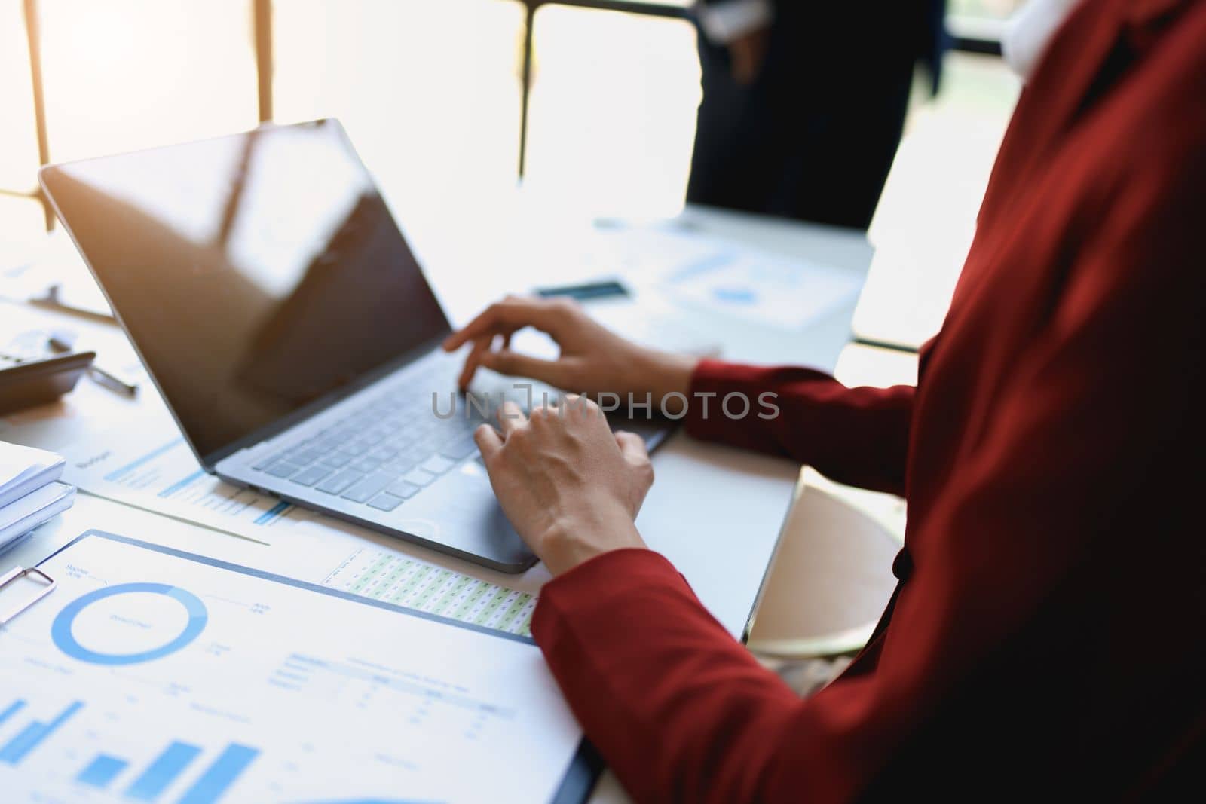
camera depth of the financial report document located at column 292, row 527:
735 millimetres.
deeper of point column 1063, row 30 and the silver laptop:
The silver laptop.
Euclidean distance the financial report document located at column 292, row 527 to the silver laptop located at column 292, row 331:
169 millimetres.
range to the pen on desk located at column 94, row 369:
886 millimetres.
